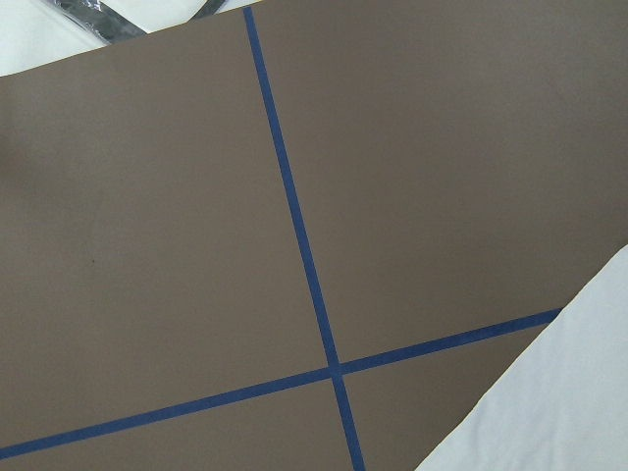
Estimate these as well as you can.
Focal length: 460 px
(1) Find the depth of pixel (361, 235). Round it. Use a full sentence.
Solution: The distance from the camera to pixel (361, 235) is 0.44 m.
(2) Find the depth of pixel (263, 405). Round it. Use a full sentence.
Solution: The distance from the camera to pixel (263, 405) is 0.42 m.
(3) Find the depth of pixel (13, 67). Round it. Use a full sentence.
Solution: The distance from the camera to pixel (13, 67) is 0.63 m.
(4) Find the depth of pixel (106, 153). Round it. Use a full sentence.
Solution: The distance from the camera to pixel (106, 153) is 0.49 m.
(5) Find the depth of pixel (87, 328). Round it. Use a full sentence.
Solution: The distance from the camera to pixel (87, 328) is 0.45 m.
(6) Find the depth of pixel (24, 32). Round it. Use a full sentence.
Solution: The distance from the camera to pixel (24, 32) is 0.64 m.
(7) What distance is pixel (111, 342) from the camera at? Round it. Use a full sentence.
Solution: Seen from the camera, pixel (111, 342) lies at a depth of 0.44 m.
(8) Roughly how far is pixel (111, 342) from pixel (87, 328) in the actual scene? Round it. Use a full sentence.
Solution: The distance from pixel (111, 342) to pixel (87, 328) is 0.03 m.
